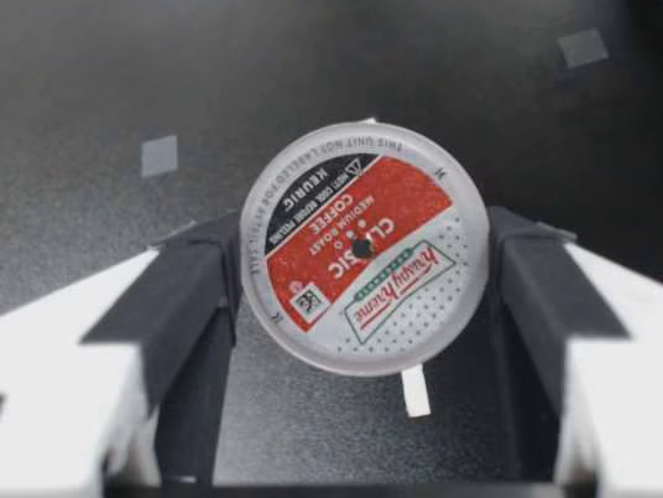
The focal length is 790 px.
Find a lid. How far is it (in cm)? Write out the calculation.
Location: (365, 219)
Edge pixels: (364, 122), (364, 374)
Size in pixels = 374 - 122 = 252 px
Actual size ≈ 3.9 cm
Depth = focal length · actual size / size in pixels = 790 · 3.9 / 252 = 12.2 cm
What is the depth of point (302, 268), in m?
0.12
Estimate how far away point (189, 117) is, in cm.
41.0
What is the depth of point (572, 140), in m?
0.35
